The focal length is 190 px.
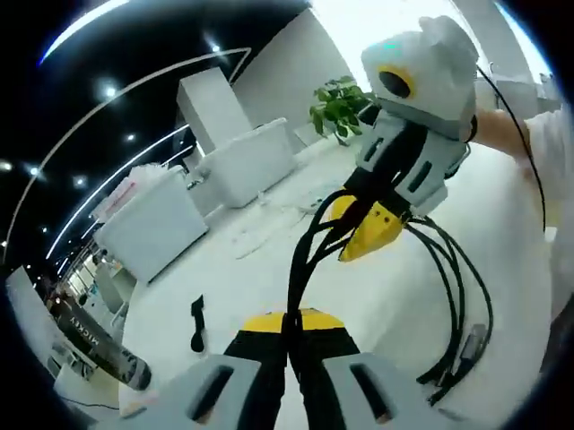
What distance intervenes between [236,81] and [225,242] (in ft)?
14.94

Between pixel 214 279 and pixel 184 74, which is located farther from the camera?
pixel 184 74

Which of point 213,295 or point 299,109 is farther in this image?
point 299,109

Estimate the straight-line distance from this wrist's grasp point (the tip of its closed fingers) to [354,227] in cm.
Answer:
7.1

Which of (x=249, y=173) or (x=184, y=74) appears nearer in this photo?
(x=249, y=173)

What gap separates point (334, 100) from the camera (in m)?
0.71

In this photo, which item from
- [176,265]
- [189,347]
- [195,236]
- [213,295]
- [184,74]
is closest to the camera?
[189,347]

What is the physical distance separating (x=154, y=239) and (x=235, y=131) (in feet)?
8.68

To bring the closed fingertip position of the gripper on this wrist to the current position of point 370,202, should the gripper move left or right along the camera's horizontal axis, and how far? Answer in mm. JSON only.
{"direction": "right", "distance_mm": 64}

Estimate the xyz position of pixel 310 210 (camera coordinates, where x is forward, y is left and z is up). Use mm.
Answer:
(396, -36, 15)

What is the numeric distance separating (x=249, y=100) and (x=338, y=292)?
446.8cm

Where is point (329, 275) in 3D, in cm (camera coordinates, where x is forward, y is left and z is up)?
(23.6, -4.7, -7.5)

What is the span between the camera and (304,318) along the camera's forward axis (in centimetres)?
9.1

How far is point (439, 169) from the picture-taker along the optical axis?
0.09m

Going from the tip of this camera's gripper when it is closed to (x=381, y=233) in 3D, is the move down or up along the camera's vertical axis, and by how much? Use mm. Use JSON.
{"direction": "up", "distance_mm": 40}

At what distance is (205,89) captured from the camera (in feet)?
7.49

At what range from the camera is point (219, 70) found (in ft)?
7.72

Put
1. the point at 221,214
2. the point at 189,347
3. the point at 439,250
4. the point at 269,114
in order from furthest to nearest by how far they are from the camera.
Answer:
the point at 269,114
the point at 221,214
the point at 189,347
the point at 439,250

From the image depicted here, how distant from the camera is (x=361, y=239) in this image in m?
0.13

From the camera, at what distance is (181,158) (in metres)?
4.61

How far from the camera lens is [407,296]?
155 millimetres

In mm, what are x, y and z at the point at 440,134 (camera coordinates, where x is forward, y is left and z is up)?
(93, -103, 58)

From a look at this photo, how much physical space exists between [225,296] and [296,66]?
327.0 centimetres

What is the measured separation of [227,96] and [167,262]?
300.2 centimetres

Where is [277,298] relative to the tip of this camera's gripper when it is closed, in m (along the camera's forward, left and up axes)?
(0.118, 0.019, -0.060)

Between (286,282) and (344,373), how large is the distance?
22.3 centimetres

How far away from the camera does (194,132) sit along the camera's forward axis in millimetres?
2804
